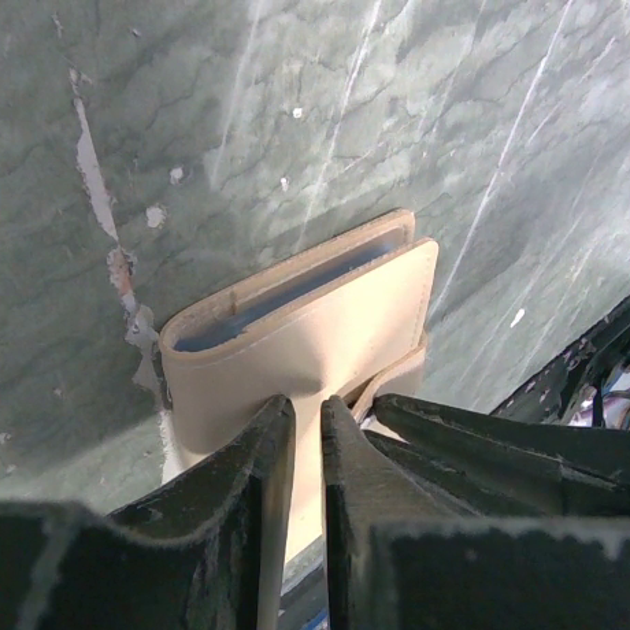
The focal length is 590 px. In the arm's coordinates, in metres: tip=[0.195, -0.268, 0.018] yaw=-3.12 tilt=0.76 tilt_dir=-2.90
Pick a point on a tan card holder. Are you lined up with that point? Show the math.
Tan card holder: at (307, 334)
Where the gripper would land if lowered straight down: (262, 364)
Gap right in the picture: about 0.002 m
Gap up in the picture: about 0.020 m
Picture right, in the arm's axes = (cos(yaw), sin(yaw)) = (cos(-3.12), sin(-3.12)) = (-1.000, -0.022)
Picture up, in the arm's axes = (-sin(yaw), cos(yaw)) = (0.022, -1.000)
Move = gap right * picture right + gap up * picture up = 0.002 * (-1.000, -0.022) + 0.020 * (0.022, -1.000) = (-0.002, -0.020) m
New position = tip + move = (0.195, -0.268) + (-0.002, -0.020) = (0.193, -0.288) m
Length of the move = sqrt((-0.002)^2 + (-0.020)^2) = 0.02010 m
Lined up (within 0.02 m)? 0.02010 >= 0.02, so no
